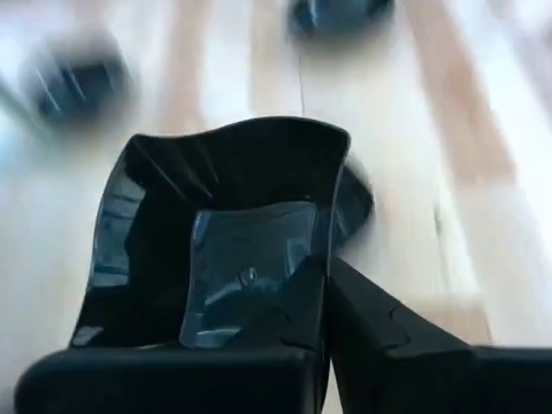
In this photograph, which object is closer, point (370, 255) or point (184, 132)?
point (370, 255)

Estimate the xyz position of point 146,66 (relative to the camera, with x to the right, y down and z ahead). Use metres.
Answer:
(-0.115, -0.125, 0.336)

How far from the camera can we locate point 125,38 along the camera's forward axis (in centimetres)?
36.2

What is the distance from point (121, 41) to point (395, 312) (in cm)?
38.1

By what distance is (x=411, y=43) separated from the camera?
29.7 centimetres

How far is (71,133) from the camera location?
308mm

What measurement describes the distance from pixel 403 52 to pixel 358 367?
285mm

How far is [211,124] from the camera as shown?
0.944ft

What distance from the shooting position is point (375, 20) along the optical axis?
1.040ft

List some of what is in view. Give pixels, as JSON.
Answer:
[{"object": "glossy black mini plate", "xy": [229, 248]}]

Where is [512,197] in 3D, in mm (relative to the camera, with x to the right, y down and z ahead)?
(143, -6, 218)

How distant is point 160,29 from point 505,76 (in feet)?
0.99

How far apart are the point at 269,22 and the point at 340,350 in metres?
0.33

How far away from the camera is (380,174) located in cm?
24.1

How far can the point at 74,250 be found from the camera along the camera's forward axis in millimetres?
252

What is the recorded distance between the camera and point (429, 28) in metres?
0.30

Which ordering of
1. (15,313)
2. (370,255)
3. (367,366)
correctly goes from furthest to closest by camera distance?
(15,313), (370,255), (367,366)

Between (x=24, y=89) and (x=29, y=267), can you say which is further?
(x=24, y=89)
